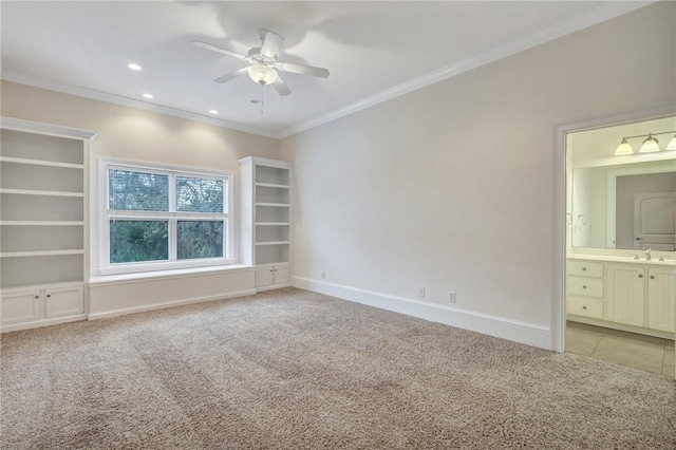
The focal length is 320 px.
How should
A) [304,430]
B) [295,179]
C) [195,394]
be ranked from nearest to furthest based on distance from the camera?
[304,430] < [195,394] < [295,179]

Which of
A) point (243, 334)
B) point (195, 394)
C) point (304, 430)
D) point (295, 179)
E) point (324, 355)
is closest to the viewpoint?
point (304, 430)

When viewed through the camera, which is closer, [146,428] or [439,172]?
[146,428]

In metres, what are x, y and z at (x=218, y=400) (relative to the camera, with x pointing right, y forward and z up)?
(-0.82, 2.19, -1.20)

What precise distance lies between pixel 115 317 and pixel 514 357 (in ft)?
15.1

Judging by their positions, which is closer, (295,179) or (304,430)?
(304,430)

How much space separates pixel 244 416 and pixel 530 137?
11.2 feet

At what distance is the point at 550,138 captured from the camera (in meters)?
3.04

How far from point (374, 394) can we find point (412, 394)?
0.27 meters

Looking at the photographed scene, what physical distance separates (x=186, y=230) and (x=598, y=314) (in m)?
5.96

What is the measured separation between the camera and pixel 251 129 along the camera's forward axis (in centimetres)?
597

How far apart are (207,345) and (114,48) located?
3140 millimetres

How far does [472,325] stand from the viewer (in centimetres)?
358

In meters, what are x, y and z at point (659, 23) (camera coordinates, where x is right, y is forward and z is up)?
(2.49, 2.49, 1.56)

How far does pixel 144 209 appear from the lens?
15.9ft

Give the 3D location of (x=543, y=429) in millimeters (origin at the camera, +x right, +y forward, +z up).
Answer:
(1206, 1884, -1200)

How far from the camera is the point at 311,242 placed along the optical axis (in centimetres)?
575

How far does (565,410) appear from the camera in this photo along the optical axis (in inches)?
81.6

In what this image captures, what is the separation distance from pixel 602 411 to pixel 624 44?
2.82 metres

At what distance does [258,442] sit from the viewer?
5.83 ft

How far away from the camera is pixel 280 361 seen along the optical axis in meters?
2.82

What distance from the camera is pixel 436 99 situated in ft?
12.9

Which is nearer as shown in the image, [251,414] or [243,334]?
[251,414]
